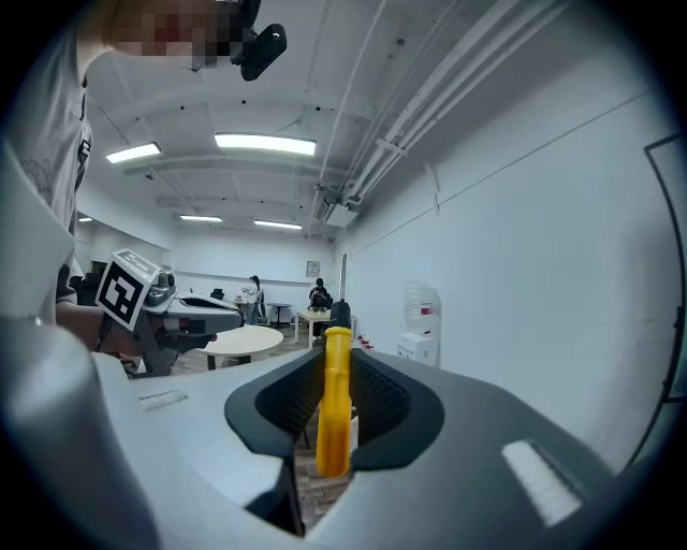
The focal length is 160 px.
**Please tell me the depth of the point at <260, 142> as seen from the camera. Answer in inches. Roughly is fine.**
It's about 52 in away.

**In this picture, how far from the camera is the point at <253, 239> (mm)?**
I'd estimate 4359 mm.

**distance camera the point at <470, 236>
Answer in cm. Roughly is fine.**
I'd estimate 107 cm.

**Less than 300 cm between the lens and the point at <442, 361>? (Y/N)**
Y

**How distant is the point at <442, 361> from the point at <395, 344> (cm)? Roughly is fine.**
Close to 72 cm.

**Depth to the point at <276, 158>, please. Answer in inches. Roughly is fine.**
The depth is 88 in.

